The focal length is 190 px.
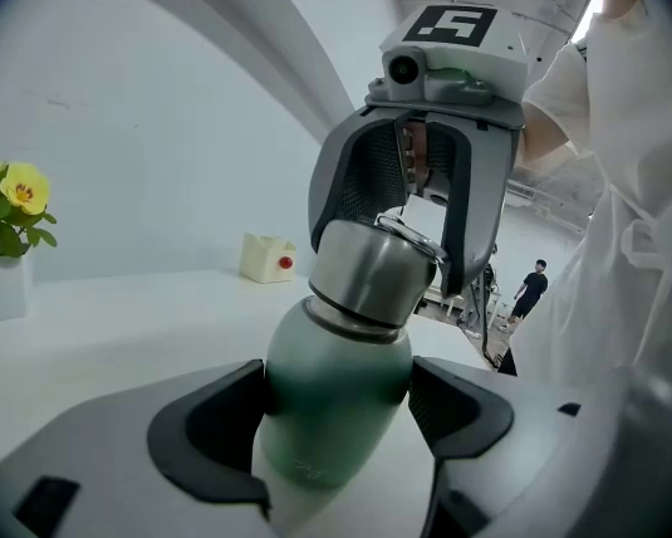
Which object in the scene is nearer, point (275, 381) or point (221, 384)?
point (221, 384)

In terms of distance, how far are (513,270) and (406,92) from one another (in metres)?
5.833

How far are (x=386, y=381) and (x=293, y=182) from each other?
2.759ft

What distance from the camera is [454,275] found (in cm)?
7.0

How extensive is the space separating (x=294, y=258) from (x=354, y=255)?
1.517 ft

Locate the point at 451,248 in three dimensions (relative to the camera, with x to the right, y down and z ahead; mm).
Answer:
(48, -8, 71)

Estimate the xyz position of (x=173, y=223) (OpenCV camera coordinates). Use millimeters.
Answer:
(-407, -113, 382)

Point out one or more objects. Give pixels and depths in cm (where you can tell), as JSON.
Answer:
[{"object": "pale yellow box", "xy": [259, 255], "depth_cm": 45.6}, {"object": "yellow flower", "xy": [13, 186]}, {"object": "white pot", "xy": [1, 289]}, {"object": "dull green bottle", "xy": [330, 421], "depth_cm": 8.1}, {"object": "brushed silver lid", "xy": [368, 272], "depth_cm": 7.9}]

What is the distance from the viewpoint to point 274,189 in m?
0.684

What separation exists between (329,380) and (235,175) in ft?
2.056

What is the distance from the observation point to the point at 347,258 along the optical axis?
82 millimetres

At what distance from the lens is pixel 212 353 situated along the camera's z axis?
0.170 m

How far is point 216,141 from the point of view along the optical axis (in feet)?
1.339

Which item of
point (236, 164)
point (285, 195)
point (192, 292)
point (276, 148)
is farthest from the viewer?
point (285, 195)

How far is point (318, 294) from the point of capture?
92 millimetres

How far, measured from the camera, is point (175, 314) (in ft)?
0.681

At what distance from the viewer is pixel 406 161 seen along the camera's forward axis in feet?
0.432

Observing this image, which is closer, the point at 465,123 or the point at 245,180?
the point at 465,123
